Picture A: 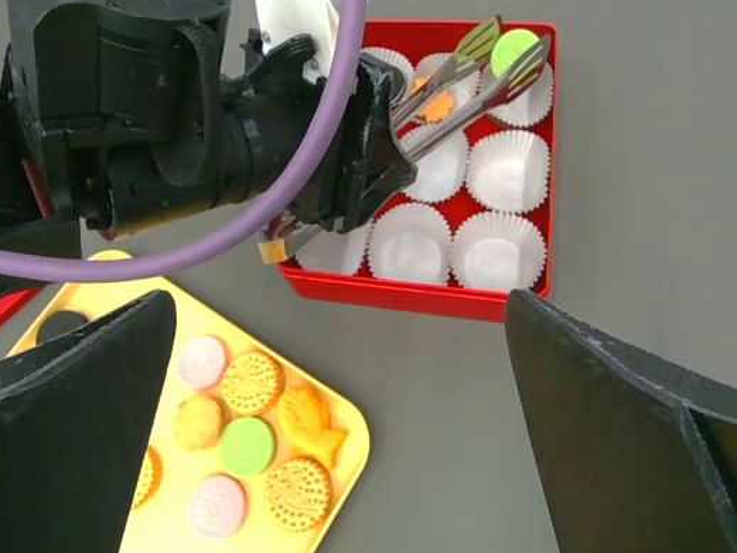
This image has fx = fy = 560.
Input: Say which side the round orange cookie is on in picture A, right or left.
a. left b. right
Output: a
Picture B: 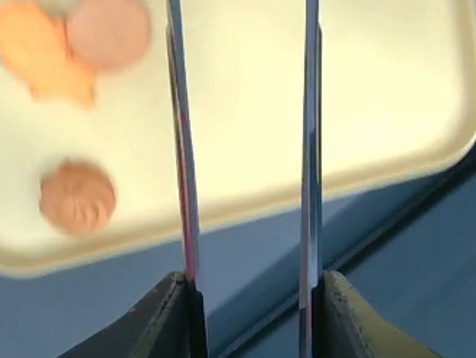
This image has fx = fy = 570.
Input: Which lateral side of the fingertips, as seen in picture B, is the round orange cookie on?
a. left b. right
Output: a
